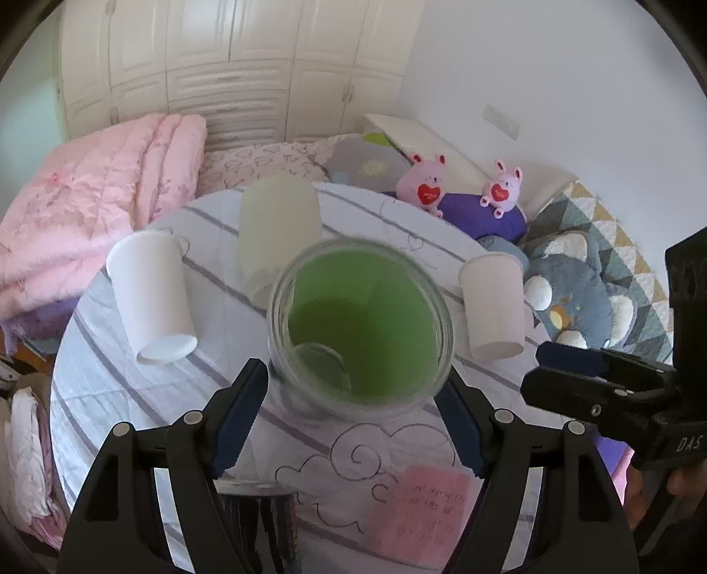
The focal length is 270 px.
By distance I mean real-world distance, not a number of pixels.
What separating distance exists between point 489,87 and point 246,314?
1.471 m

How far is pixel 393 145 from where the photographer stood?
3.784ft

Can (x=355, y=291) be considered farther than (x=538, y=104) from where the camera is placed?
No

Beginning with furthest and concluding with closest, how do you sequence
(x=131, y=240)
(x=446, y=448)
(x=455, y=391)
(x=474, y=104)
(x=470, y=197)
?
(x=474, y=104) > (x=470, y=197) > (x=446, y=448) > (x=131, y=240) > (x=455, y=391)

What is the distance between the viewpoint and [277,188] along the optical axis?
0.710ft

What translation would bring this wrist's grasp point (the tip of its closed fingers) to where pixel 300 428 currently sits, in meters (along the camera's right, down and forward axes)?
(-0.033, 0.062, 0.043)

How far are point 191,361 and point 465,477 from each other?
0.209m

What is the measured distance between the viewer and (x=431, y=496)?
4.57 inches

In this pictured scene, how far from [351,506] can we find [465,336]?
0.184 metres

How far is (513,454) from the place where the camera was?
53mm

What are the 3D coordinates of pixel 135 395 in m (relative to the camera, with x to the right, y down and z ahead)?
(-0.164, 0.081, 0.152)

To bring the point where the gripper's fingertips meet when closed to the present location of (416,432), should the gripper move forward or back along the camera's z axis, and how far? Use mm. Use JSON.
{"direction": "forward", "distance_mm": 54}

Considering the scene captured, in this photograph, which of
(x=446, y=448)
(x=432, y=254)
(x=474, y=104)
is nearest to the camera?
(x=446, y=448)

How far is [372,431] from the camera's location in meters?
0.181

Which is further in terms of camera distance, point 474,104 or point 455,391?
point 474,104

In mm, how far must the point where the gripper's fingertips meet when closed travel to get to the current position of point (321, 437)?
82

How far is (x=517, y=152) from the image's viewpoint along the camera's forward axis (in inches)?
36.44

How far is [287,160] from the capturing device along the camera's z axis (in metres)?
1.163

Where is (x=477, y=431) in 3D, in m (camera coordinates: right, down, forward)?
(0.038, 0.041, 0.065)

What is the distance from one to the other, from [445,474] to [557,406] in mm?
79

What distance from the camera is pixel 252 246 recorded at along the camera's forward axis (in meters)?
0.196

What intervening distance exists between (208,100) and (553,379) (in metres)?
1.879

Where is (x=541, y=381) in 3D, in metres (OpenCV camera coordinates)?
(0.084, 0.039, 0.091)

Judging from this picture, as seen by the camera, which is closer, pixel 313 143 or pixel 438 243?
pixel 438 243

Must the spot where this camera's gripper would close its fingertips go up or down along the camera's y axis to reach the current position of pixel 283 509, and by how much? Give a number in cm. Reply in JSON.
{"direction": "down", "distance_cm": 7.7}

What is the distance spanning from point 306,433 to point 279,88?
1.825 meters

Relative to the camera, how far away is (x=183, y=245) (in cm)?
24.2
